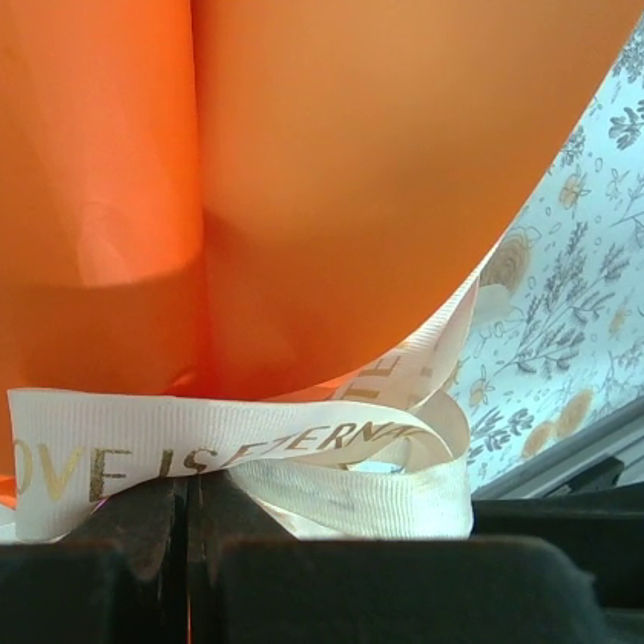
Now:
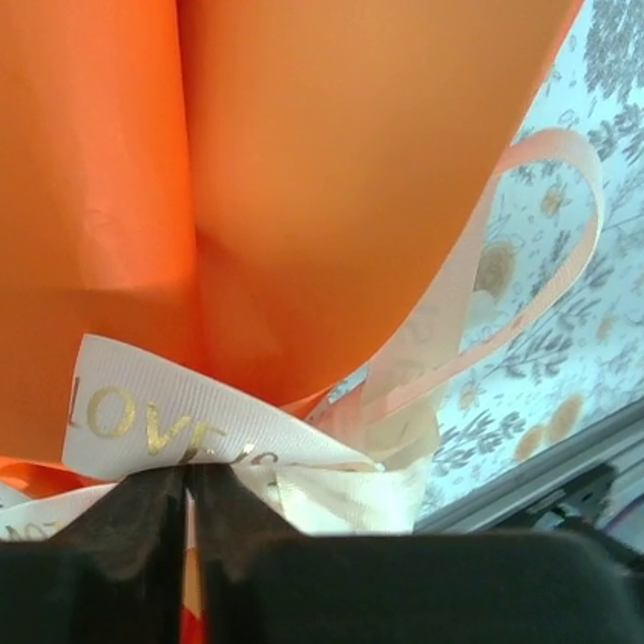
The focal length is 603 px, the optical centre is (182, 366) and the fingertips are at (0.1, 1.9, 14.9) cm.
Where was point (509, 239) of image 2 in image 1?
[525, 232]
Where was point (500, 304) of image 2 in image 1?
[514, 299]
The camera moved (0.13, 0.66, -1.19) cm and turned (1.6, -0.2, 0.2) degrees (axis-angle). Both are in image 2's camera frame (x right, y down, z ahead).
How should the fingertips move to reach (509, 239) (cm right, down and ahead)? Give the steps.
Same point in image 1: (525, 232)
Lens distortion: small
Corrected for the turn = (525, 232) rotated by (-1.6, 0.2, -0.2) degrees = (525, 248)
Shift in x = 525 - 509 = 16 px
Pixels from centre = 525 - 182 = 343 px
Depth = (focal length * move right - pixels from centre * move ahead) / shift = (603 * 0.13 - 343 * (-1.19)) / 16 = (78.39 - (-408.17)) / 16 = 486.56 / 16 = 30.4 cm
Right of the camera ~ 16.7 cm
Down from the camera ~ -6.4 cm
Offset = (right, down, depth) - fingertips = (16.7, -6.4, 30.4) - (0.1, 1.9, 14.9) = (16.6, -8.3, 15.5) cm
Between the fingers? no
